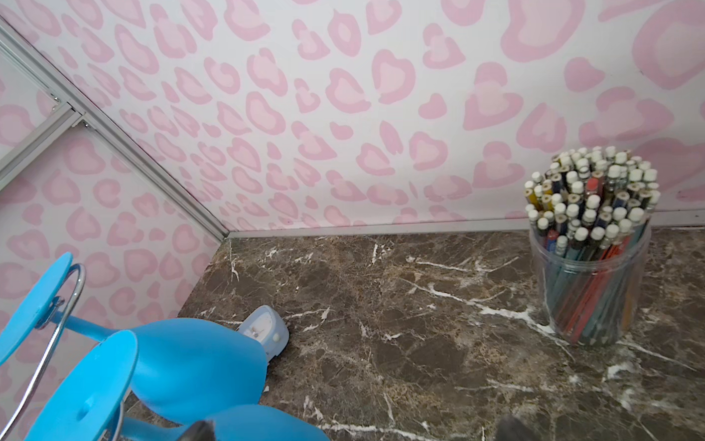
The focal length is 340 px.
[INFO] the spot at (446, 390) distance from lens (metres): 0.39
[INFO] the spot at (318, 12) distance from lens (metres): 0.40
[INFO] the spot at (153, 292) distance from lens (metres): 0.79
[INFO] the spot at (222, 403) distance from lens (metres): 0.26
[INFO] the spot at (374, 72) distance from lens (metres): 0.43
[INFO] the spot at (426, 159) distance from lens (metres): 0.50
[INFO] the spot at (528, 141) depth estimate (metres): 0.42
